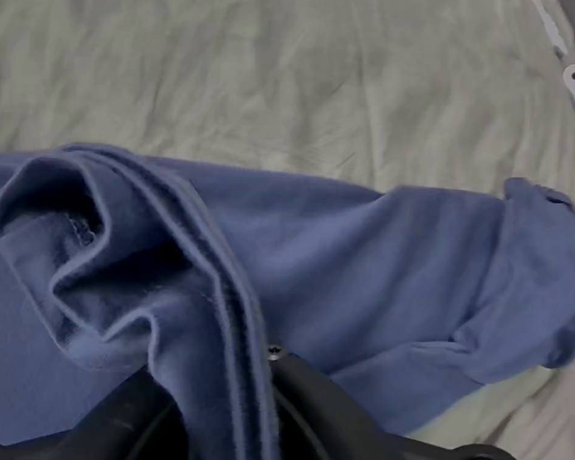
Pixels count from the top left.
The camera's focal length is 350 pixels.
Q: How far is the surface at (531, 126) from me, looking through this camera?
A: 33.2 cm.
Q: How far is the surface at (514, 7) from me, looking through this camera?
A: 40.9 cm.
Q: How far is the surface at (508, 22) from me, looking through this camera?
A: 37.0 cm.
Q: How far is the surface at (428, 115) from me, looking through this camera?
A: 22.1 cm.
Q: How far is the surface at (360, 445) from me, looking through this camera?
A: 6.2 cm.
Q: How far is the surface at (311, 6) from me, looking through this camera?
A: 18.0 cm.
